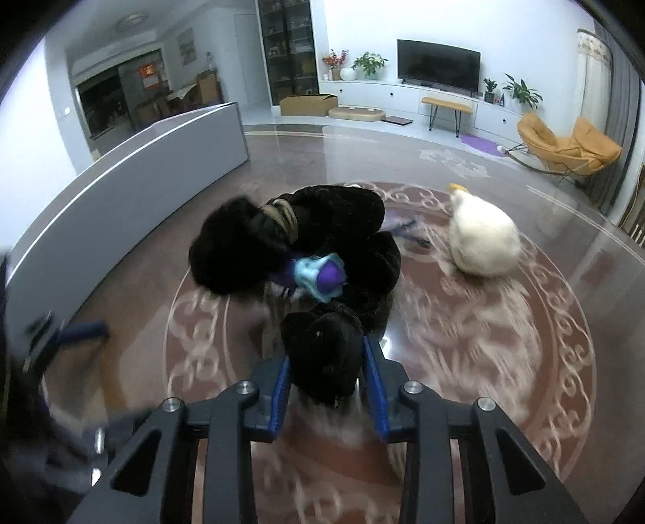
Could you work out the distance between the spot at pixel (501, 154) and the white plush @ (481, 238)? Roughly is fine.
2144 millimeters.

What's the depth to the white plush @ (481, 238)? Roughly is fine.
138 millimeters.

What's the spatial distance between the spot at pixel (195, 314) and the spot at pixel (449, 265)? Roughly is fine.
183 millimeters.

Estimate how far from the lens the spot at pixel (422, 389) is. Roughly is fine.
70 millimeters.

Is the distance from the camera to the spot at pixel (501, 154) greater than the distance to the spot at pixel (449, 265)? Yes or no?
Yes.

